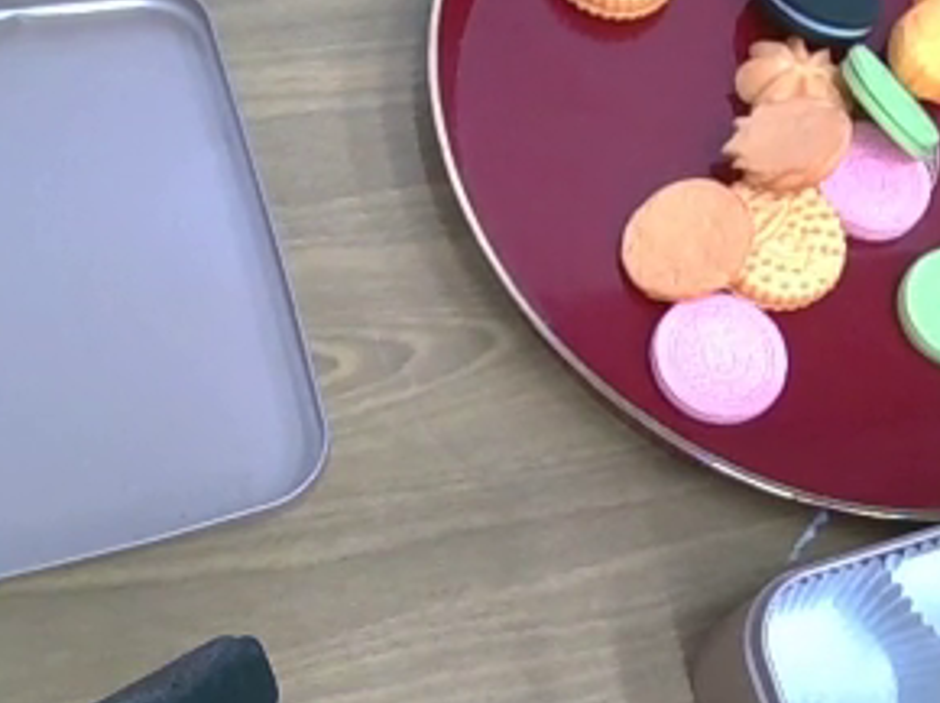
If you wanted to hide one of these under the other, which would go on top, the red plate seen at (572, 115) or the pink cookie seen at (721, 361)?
the red plate
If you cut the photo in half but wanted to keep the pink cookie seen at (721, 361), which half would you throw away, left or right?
left
